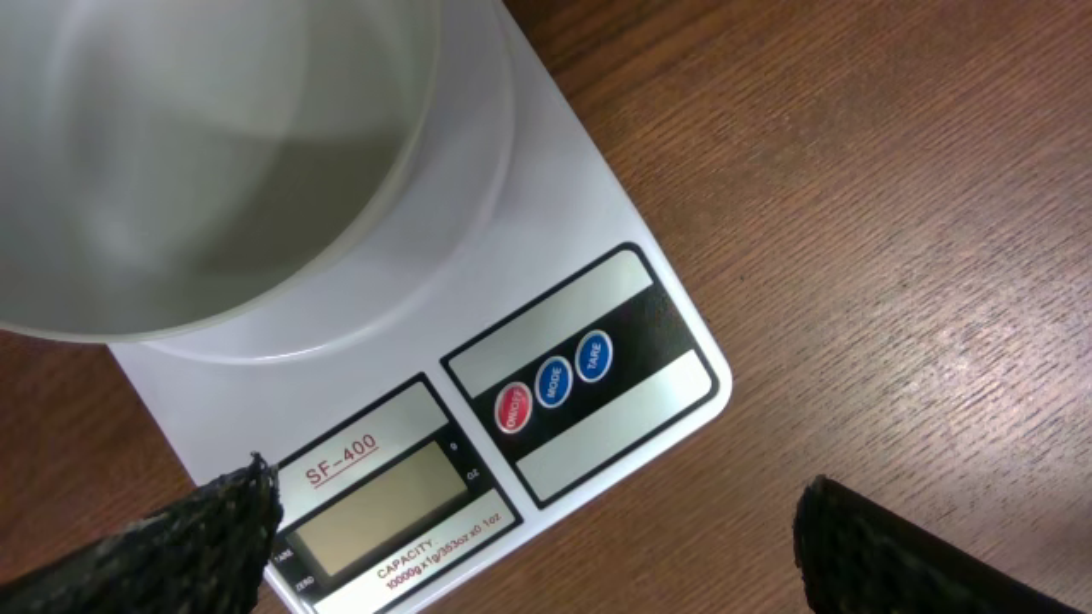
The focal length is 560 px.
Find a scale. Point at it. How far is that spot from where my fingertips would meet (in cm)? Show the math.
Where the fingertips would meet: pixel (541, 503), depth ≈ 9.5 cm
Scale: pixel (464, 377), depth ≈ 16.5 cm
Forward = object depth - fingertip depth = 16.5 - 9.5 = 7.0 cm
Right of the fingertips ≈ -2.4 cm
Down from the fingertips ≈ -1.3 cm
Distance = √(forward² + right² + down²) = √(7.0² + (-2.4)² + (-1.3)²) = 7.5 cm
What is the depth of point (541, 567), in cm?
18.5
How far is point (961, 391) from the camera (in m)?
0.191
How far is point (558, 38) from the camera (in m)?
0.190
